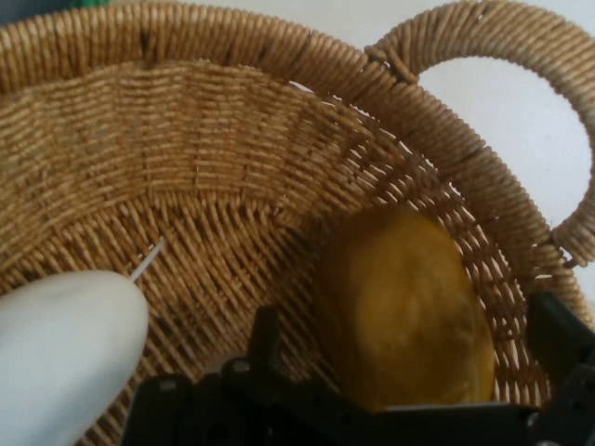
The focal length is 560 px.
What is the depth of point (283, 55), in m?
0.20
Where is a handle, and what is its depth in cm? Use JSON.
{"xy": [523, 34], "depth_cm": 18.0}
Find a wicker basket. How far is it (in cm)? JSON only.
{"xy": [221, 132], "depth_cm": 23.3}
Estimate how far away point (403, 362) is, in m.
0.20
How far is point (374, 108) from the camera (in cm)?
21.9
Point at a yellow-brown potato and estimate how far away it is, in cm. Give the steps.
Position in the image: (405, 338)
Edge pixels: (317, 316), (477, 299)
Size in pixels = √((477 − 317)² + (316 − 299)²) = 161 px
Actual size ≈ 6.1 cm
Depth = focal length × actual size / size in pixels = 560 × 6.1 / 161 = 21.2 cm
